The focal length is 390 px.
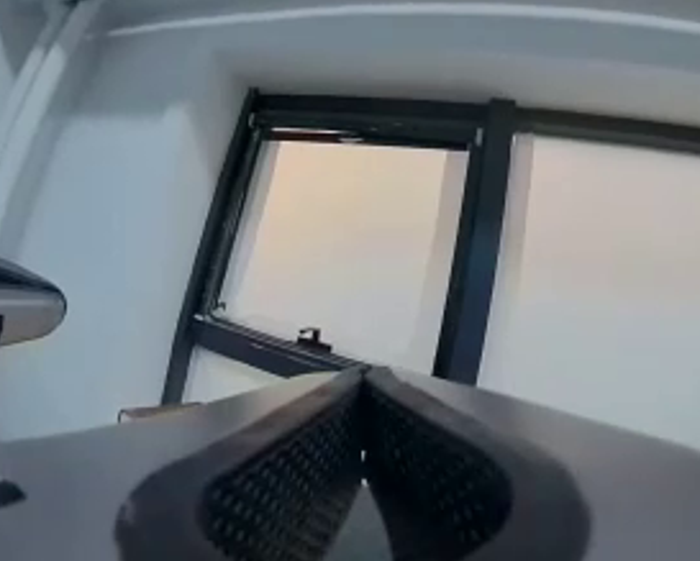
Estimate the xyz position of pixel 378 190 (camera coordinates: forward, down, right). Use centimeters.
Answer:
(119.4, -27.9, 8.8)

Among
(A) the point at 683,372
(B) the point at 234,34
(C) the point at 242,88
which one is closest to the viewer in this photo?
(A) the point at 683,372

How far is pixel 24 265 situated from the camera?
1.281 m

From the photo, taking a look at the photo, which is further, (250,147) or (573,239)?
(250,147)

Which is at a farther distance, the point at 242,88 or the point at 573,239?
the point at 242,88

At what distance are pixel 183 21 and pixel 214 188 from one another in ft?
2.030

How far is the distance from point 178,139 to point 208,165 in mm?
160

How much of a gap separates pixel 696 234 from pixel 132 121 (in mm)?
1797

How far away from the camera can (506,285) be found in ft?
3.414

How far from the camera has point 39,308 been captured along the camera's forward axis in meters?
0.191

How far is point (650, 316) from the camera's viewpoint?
0.908 meters

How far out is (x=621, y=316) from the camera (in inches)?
36.80

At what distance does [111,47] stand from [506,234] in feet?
5.339

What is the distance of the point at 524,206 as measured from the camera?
40.71 inches

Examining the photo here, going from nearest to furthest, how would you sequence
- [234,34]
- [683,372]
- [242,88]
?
[683,372] → [234,34] → [242,88]

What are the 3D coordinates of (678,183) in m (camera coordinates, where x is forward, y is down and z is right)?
(0.890, -0.232, 0.955)

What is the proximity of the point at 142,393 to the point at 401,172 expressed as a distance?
3.556 feet

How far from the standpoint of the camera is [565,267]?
992mm

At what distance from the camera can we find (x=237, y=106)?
49.54 inches

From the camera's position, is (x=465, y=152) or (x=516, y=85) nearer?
(x=516, y=85)

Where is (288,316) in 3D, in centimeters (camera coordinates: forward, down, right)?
(126.7, 11.7, -19.6)

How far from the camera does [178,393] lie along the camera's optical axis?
1310 millimetres

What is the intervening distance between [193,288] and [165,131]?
51.9cm
